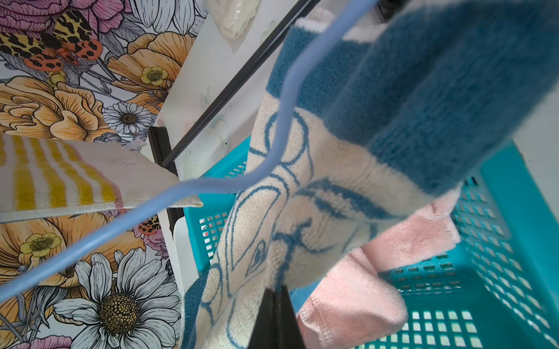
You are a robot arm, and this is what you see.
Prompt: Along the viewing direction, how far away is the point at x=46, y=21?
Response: about 33.9 cm

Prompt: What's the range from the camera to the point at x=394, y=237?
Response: about 20.6 cm

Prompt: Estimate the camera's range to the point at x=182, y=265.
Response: about 43.5 cm

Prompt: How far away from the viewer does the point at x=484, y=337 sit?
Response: about 16.0 cm

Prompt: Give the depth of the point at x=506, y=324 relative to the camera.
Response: about 15.4 cm

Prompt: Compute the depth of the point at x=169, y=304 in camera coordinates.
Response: about 61.3 cm

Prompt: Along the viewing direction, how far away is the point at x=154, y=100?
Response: about 56.4 cm

